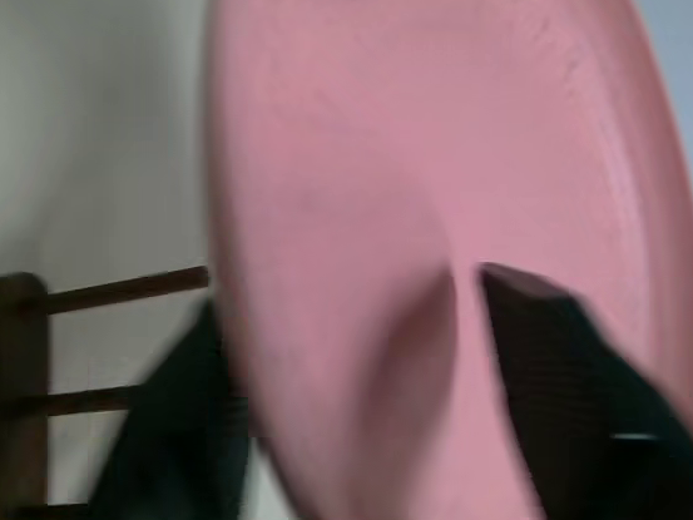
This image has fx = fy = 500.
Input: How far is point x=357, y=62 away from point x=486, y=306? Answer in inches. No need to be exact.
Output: 2
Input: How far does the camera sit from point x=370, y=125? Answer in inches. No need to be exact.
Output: 4
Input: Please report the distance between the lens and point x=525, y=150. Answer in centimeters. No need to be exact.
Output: 15
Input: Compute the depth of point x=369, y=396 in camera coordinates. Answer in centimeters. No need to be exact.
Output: 9
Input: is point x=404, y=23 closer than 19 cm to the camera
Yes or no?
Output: Yes
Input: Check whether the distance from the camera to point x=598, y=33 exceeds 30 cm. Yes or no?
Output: No
